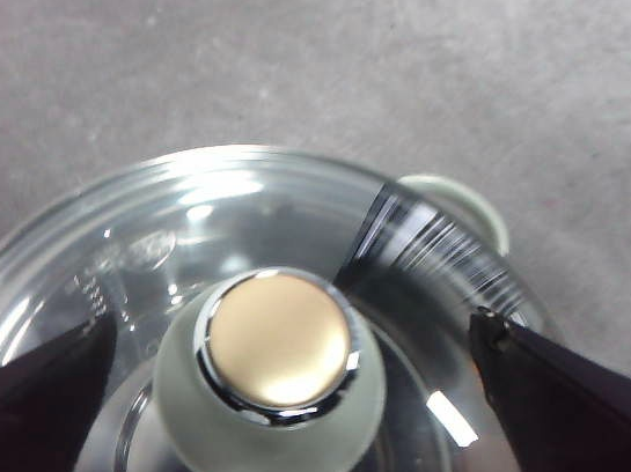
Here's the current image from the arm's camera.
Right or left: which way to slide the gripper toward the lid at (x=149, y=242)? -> Left.
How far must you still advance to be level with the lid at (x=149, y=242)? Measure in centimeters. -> 11.2 cm.
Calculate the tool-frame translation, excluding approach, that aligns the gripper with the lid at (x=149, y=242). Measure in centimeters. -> 6.8 cm to the left, 2.4 cm down.
